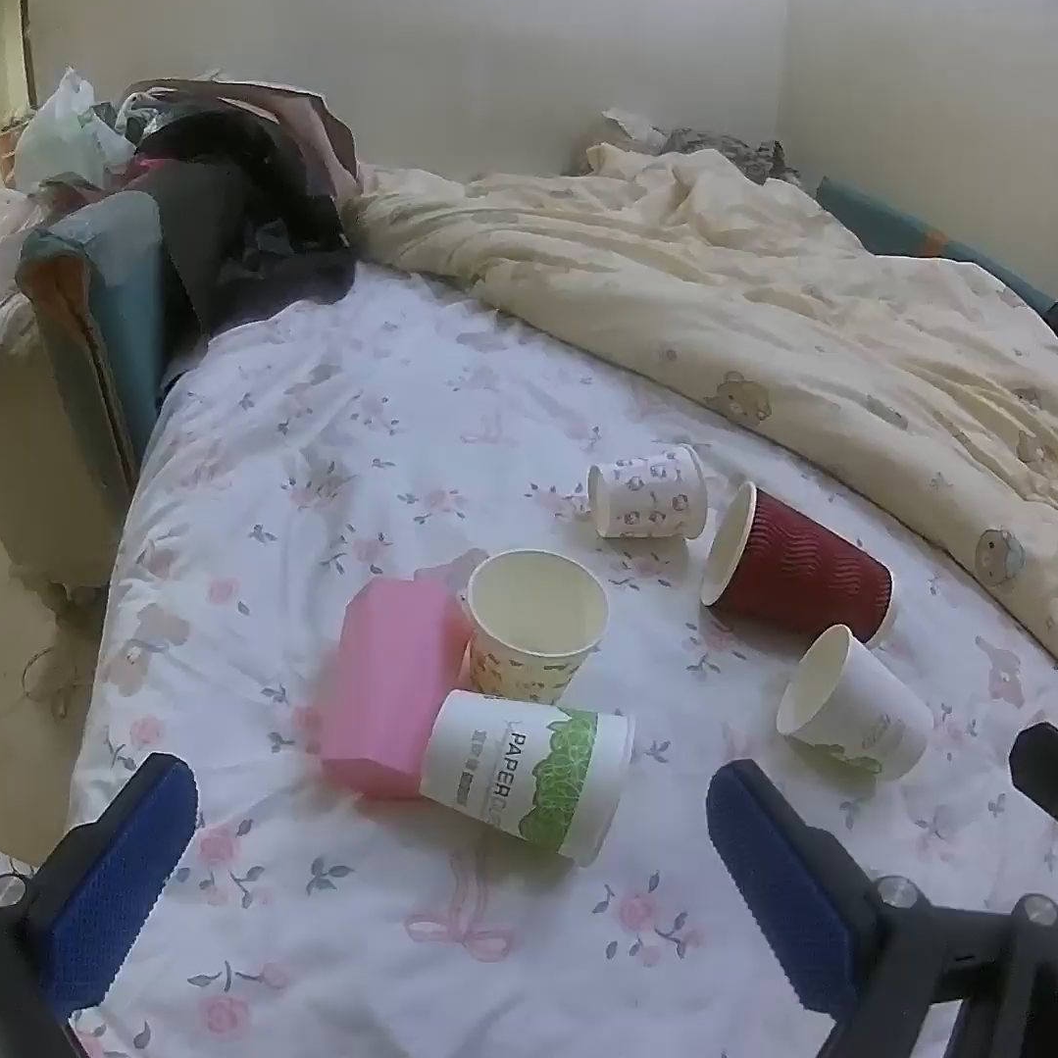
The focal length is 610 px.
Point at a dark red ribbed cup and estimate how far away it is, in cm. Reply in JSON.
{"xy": [776, 568], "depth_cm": 32.7}
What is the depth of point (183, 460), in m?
0.437
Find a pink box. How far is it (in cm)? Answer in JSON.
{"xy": [405, 629], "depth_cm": 28.7}
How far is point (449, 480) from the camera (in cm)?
45.8
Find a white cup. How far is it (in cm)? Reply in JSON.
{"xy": [846, 705], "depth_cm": 26.0}
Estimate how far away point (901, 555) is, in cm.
39.9
